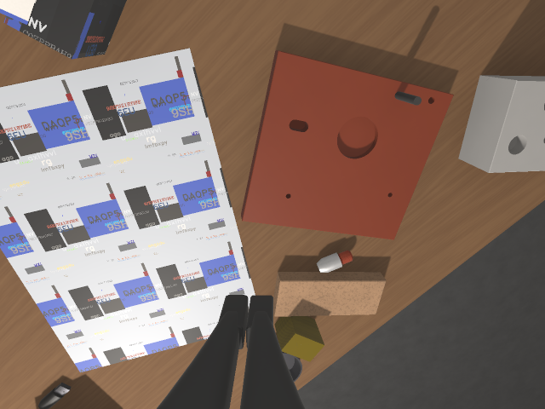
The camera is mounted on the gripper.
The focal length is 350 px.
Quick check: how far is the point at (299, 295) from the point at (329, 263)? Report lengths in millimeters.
48
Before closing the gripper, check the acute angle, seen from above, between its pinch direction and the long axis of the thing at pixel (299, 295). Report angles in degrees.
8
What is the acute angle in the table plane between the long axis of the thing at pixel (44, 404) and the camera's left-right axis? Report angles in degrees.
41
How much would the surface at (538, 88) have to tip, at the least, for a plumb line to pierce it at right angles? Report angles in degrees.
0
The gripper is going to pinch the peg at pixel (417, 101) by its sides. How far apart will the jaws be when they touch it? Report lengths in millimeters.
7
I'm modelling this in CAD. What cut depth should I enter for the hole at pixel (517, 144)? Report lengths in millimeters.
11
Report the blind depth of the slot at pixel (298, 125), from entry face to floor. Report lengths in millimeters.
10
